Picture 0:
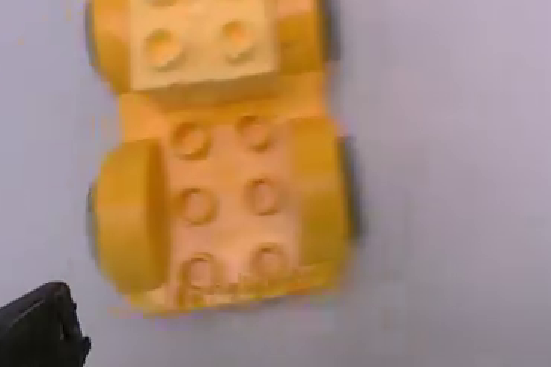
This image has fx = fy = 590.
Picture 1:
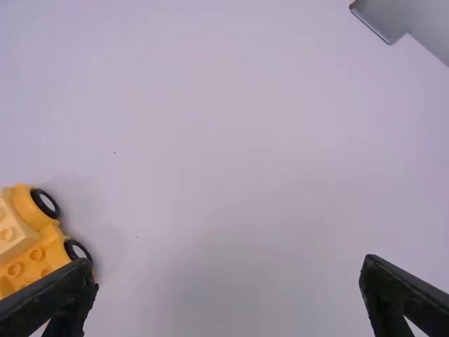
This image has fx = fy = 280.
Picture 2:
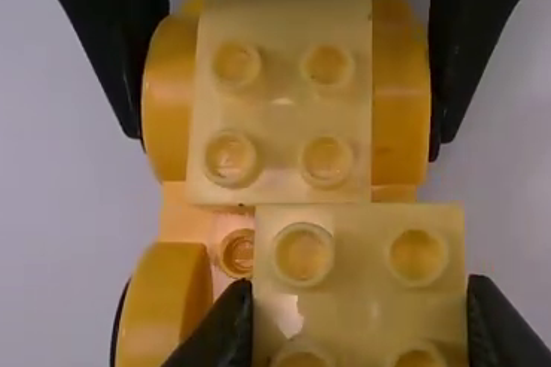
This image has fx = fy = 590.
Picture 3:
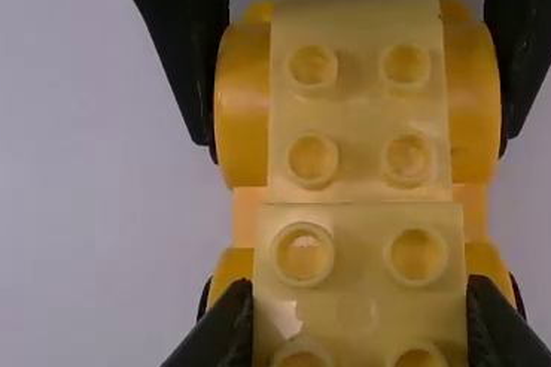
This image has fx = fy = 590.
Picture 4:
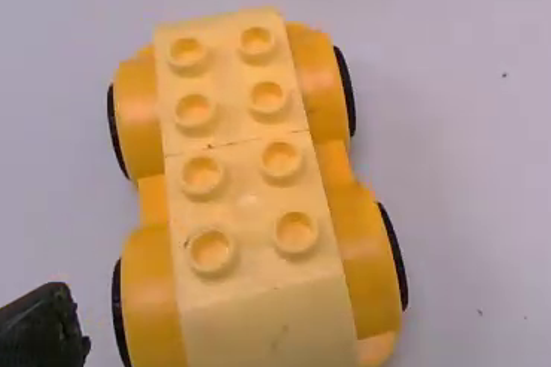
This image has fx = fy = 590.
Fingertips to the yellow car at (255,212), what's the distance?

About 31 millimetres.

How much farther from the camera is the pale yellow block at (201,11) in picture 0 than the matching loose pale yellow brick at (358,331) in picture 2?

53 millimetres.

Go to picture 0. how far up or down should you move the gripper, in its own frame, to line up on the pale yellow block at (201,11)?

Up: 32 millimetres.

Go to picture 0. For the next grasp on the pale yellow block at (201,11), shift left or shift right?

Left.

